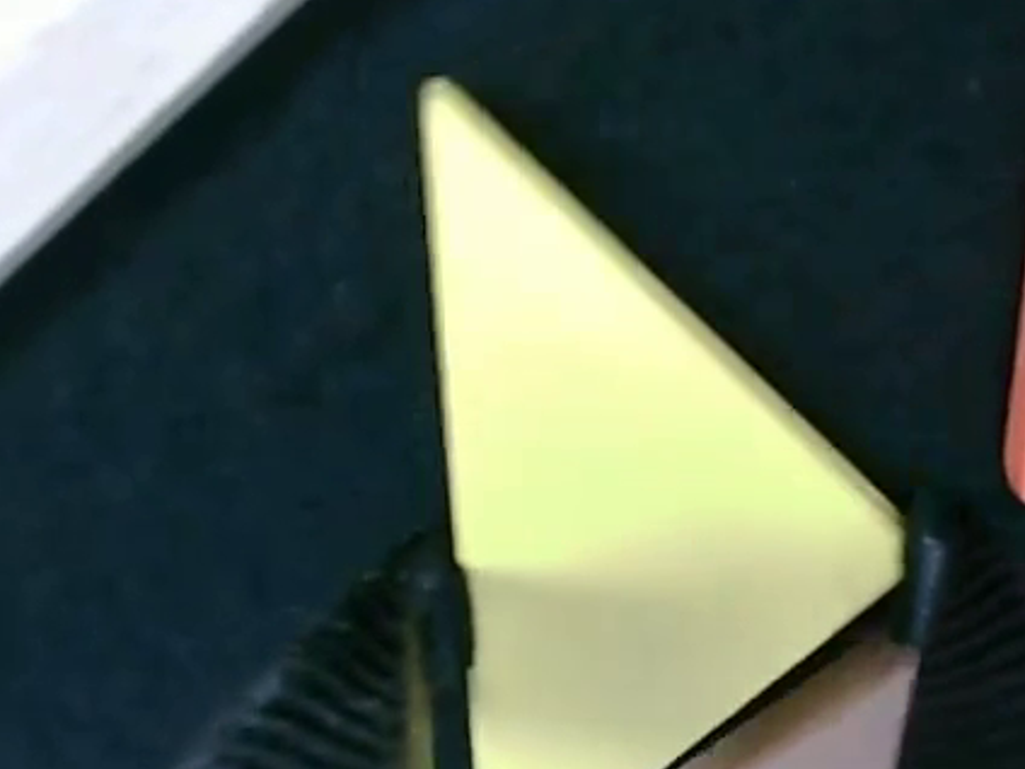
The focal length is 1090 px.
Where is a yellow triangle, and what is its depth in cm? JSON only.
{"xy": [663, 535], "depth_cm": 10.8}
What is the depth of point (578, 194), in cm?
10.3
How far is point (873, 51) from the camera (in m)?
0.10
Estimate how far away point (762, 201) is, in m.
0.10
